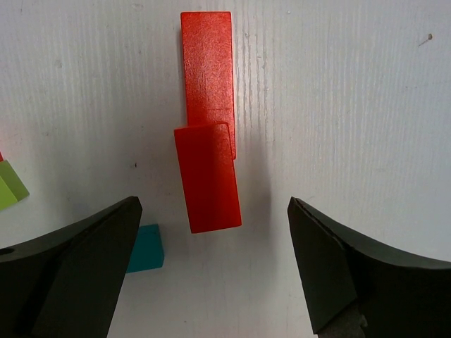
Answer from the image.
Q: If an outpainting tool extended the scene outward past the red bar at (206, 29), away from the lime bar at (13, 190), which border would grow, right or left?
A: right
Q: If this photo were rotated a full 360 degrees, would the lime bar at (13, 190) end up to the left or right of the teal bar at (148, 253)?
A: left
